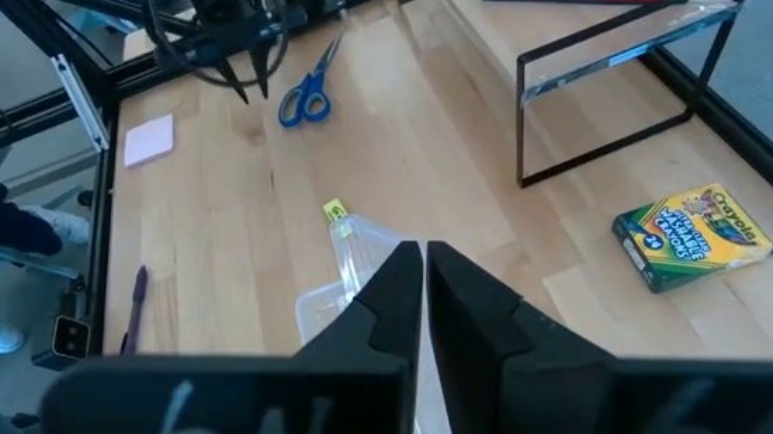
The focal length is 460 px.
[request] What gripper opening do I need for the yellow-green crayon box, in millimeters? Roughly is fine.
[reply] Around 105 mm
